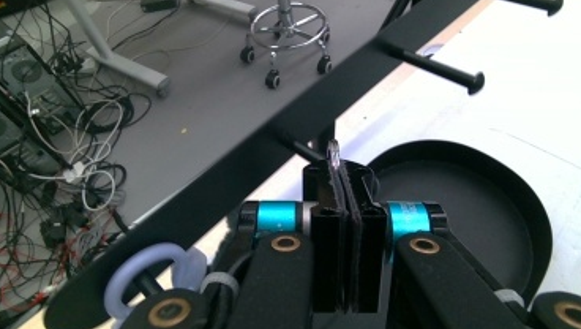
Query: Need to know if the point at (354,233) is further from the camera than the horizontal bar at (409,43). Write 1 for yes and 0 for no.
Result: 0
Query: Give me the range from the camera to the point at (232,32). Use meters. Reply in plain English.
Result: Relative to the camera, the point at (232,32) sits at a depth of 1.675 meters.
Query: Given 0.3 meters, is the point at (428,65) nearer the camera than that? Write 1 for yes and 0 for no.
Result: 1
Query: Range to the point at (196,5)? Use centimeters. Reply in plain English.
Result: Measured from the camera, the point at (196,5) is 187.1 centimeters away.
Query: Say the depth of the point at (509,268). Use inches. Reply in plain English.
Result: The point at (509,268) appears at a camera distance of 10.3 inches.
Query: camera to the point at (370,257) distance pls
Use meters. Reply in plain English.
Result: The camera is separated from the point at (370,257) by 0.081 meters.
